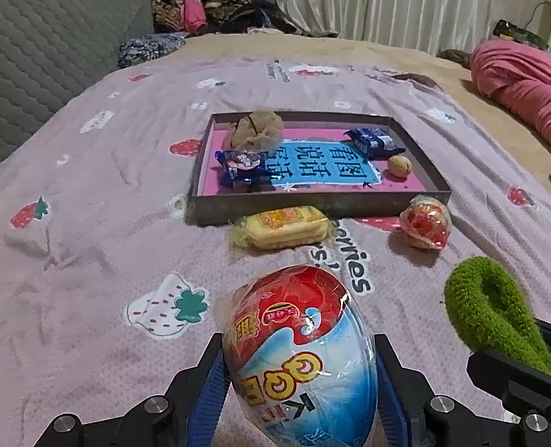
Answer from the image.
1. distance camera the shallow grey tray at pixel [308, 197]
13.6 inches.
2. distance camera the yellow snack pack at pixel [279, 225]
12.2 inches.
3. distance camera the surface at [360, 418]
3.2 inches.
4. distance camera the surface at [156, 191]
15.1 inches.
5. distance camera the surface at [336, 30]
92.2 inches.
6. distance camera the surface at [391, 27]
91.2 inches.
